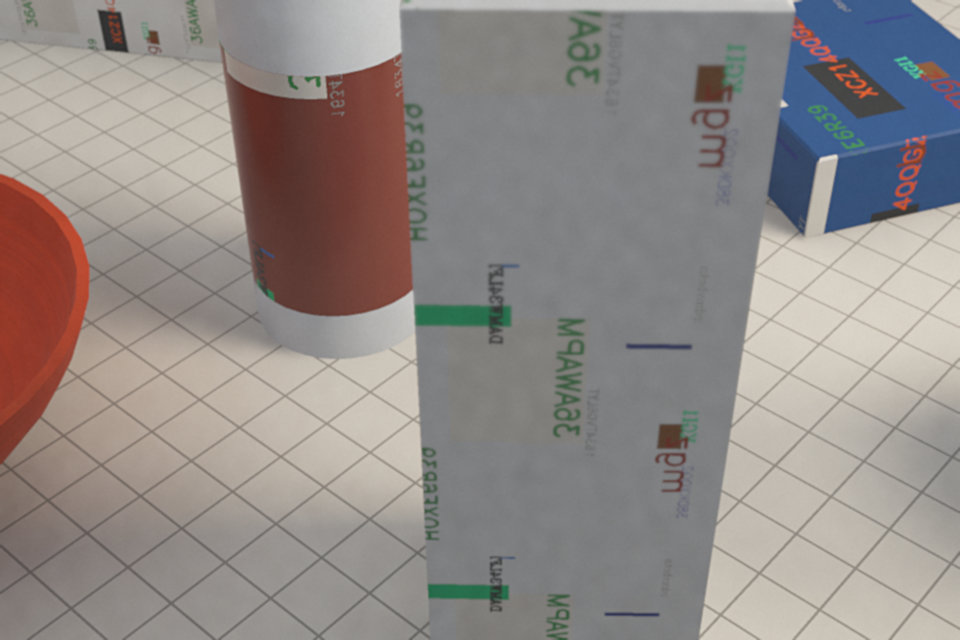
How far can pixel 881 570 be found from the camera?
1.031ft

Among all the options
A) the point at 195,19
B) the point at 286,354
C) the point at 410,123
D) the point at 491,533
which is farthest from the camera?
the point at 195,19

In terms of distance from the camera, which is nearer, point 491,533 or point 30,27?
point 491,533

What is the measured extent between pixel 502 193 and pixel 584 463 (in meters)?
0.05

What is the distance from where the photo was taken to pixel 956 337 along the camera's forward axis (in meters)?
0.38

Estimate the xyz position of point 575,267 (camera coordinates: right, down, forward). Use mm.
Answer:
(12, -6, 168)

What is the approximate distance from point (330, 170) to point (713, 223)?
0.596 feet

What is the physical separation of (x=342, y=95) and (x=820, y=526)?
0.494 feet

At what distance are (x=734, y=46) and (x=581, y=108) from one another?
18 mm

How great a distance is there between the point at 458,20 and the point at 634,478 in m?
0.07

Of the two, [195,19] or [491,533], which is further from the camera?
[195,19]

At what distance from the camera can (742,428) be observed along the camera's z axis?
350 mm

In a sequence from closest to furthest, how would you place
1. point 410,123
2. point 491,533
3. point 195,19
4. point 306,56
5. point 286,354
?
point 410,123 < point 491,533 < point 306,56 < point 286,354 < point 195,19

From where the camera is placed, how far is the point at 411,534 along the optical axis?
1.061ft

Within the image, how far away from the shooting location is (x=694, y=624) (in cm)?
21.2

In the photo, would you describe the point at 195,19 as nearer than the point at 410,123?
No

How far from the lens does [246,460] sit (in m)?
0.34

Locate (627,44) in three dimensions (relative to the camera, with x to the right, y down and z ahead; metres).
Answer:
(0.016, -0.030, 0.149)

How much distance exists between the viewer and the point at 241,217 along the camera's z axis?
0.42 m

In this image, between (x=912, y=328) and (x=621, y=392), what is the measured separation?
0.22 m

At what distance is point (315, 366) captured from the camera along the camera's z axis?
0.37 metres

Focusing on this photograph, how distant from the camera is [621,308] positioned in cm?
17.2

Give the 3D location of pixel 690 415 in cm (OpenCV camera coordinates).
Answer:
(2.8, 1.3, 18.4)
